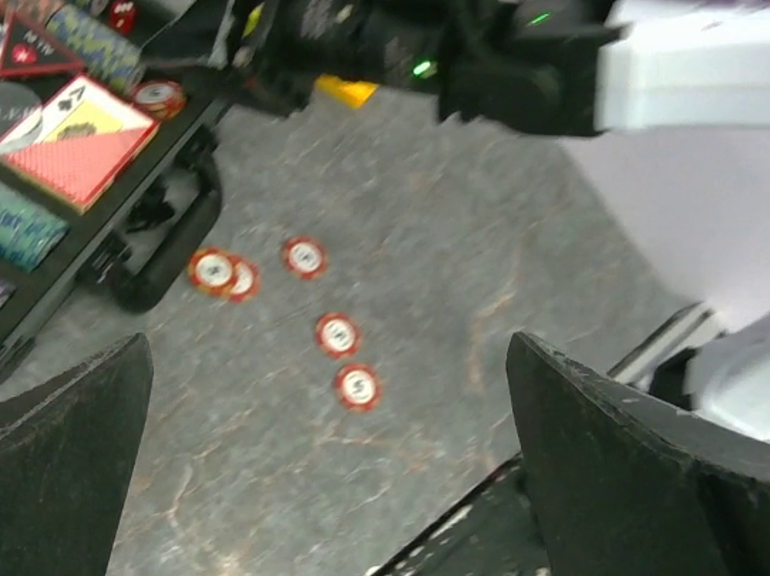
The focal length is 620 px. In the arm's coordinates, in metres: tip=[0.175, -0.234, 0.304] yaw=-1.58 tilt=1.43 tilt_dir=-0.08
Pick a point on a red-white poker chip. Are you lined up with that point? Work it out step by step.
Red-white poker chip: pixel (359, 384)
Going straight down, the gripper lands at: (130, 523)
Gap right in the picture ≈ 0.159 m
Gap up in the picture ≈ 0.112 m
Picture right, in the arm's axes = (cos(yaw), sin(yaw)) = (cos(-1.58), sin(-1.58)) = (-0.009, -1.000)
Picture up, in the arm's axes = (-sin(yaw), cos(yaw)) = (1.000, -0.009)
Move = gap right × picture right + gap up × picture up = 0.159 × (-0.009, -1.000) + 0.112 × (1.000, -0.009) = (0.111, -0.160) m
New position = tip + move = (0.175, -0.234) + (0.111, -0.160) = (0.286, -0.394) m
Distance to move = √(0.111² + (-0.160)²) = 0.195 m
Lined up (within 0.02 m)? 0.195 ≥ 0.02, so no
